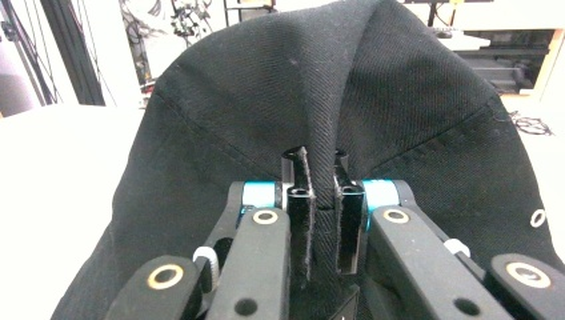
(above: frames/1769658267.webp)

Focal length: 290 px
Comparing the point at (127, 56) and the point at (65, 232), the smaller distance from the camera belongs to the point at (65, 232).
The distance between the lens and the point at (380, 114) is 146 mm.
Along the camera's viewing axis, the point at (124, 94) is 2312 mm out.
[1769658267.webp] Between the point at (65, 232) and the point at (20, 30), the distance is 1282 mm.
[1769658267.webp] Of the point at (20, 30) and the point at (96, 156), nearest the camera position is the point at (96, 156).
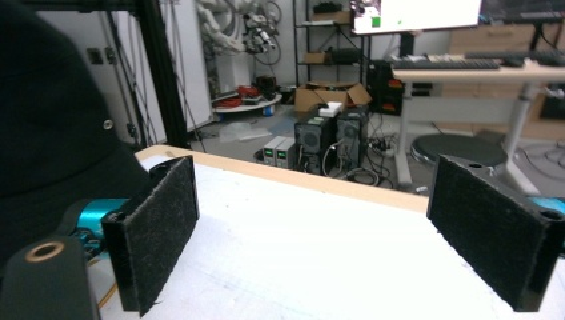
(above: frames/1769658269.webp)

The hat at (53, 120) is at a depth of 222 mm.
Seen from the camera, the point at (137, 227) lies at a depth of 66 mm.
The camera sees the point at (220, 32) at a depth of 2663 mm.
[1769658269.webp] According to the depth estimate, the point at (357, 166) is 1803 mm from the camera.
